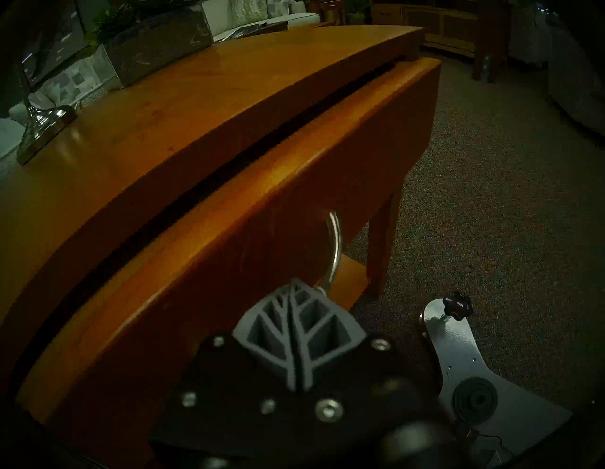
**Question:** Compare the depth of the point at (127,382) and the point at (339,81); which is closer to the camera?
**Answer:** the point at (127,382)

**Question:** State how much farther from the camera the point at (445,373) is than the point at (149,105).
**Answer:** 26.6 centimetres

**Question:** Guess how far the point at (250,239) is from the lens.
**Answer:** 9.9 centimetres

